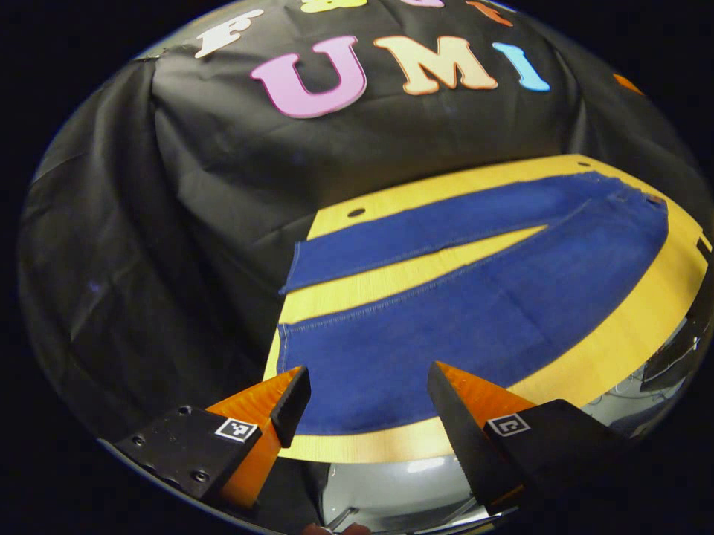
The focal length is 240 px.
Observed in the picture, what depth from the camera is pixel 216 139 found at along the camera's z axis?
0.51 m

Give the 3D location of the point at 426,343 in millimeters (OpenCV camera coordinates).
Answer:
(73, 92, 233)

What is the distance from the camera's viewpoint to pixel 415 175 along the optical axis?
65.0 centimetres

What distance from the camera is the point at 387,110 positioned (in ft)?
1.63

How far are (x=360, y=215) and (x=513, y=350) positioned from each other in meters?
0.50

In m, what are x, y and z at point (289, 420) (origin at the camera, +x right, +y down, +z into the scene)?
(-0.033, 0.083, 0.088)

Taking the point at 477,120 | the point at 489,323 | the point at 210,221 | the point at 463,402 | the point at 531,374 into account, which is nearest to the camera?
the point at 463,402

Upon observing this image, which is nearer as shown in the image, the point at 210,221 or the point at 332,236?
the point at 332,236

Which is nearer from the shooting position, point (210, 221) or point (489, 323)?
point (489, 323)

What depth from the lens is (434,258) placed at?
34.6 cm

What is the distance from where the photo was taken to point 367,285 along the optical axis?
0.35m

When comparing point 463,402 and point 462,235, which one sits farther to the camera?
point 462,235

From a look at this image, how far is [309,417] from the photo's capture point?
20.2 centimetres

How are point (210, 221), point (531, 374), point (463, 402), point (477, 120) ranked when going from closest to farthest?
point (463, 402), point (531, 374), point (477, 120), point (210, 221)

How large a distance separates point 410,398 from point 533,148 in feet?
2.97

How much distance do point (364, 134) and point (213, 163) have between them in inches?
17.93

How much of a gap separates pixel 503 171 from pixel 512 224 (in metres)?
0.38

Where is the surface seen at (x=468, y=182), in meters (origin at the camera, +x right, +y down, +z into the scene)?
(0.303, -0.266, 0.560)

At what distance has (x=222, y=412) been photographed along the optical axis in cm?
7.3

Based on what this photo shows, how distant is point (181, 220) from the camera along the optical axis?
22.92 inches

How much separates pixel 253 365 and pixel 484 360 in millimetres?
709

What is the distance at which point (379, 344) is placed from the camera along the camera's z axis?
25.5cm

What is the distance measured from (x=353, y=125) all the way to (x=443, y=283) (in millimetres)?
528
